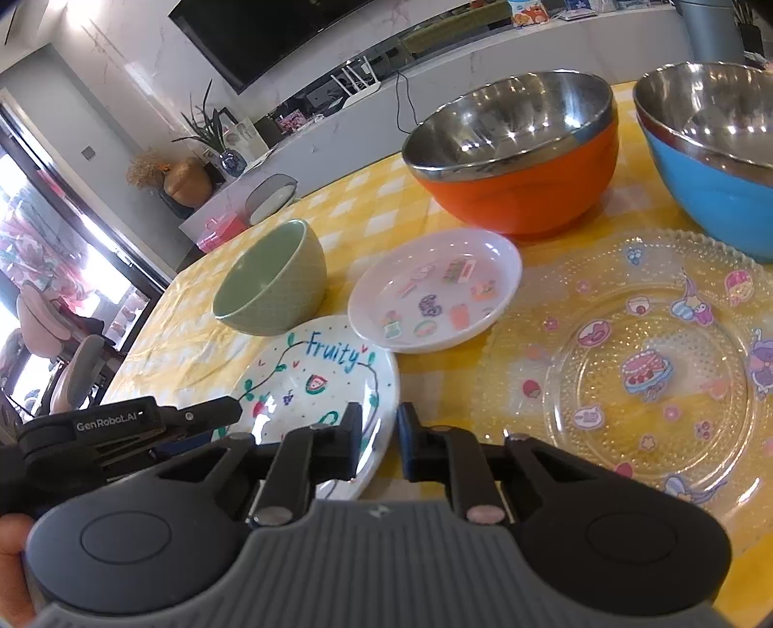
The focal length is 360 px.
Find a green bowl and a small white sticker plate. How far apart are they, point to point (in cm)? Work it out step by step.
Green bowl: pixel (276, 285), depth ≈ 21.4 cm
Small white sticker plate: pixel (435, 290), depth ≈ 20.2 cm
Difference in the image plane ≈ 9.5 cm
Depth difference = 21.4 − 20.2 = 1.2 cm
Straight-line distance = √(difference in the image plane² + depth difference²) = √(9.5² + 1.2²) = 9.6 cm
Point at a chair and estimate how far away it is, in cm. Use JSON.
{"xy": [73, 367], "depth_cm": 108.5}
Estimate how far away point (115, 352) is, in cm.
142.0
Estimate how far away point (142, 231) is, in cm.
210.8
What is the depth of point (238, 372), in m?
0.276
